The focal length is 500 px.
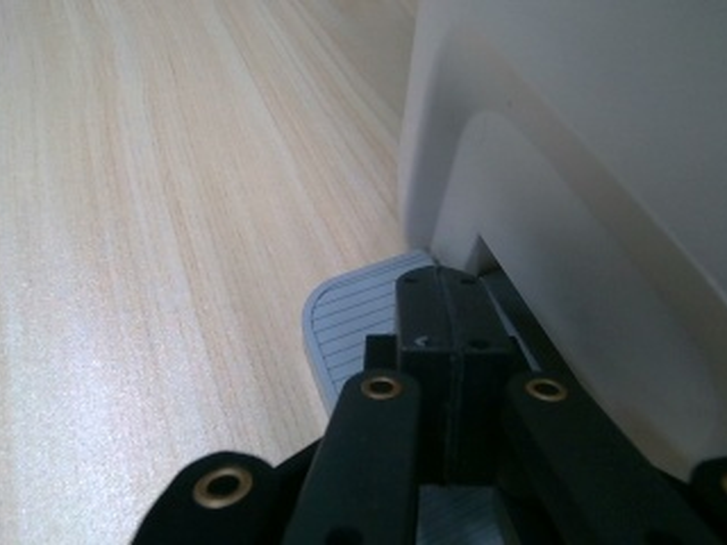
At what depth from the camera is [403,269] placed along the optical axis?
4.21 inches

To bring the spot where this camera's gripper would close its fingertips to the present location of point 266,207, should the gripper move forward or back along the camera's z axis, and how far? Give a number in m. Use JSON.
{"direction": "forward", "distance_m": 0.032}

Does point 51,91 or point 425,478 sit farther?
point 51,91

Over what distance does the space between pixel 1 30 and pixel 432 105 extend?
174 millimetres

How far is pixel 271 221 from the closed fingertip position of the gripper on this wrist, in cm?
5.4

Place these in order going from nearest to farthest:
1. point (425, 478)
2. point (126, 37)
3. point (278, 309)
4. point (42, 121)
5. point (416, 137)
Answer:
point (425, 478), point (416, 137), point (278, 309), point (42, 121), point (126, 37)

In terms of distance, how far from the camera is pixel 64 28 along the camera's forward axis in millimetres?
184

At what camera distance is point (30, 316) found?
0.393 ft

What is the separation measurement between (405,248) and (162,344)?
67 millimetres

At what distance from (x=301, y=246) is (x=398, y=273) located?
4.1 centimetres

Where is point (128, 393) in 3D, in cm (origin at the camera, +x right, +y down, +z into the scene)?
(-5.2, 2.7, 11.1)

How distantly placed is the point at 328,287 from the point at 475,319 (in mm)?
46

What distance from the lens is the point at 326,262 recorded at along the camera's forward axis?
0.441 ft

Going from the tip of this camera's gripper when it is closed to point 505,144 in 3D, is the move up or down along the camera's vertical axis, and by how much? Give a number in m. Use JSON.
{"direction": "up", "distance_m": 0.028}

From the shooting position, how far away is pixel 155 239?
5.30 inches

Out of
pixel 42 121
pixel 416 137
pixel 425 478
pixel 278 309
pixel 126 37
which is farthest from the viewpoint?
pixel 126 37

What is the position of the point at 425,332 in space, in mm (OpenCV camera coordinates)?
(10, 9, 77)

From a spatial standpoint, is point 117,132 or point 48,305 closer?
point 48,305

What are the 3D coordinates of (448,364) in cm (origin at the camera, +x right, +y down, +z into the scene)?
(1.3, 1.4, 7.2)

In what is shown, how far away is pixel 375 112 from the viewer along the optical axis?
0.561ft

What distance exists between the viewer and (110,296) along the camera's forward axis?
0.408ft

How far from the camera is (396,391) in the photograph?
0.215ft

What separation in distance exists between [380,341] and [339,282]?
0.096 feet

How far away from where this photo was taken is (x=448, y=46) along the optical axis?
81mm

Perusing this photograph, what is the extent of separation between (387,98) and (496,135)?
10.1 cm

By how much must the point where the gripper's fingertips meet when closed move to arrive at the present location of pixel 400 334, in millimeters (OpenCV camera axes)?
(-8, 3, -34)

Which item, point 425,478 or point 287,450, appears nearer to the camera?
point 425,478
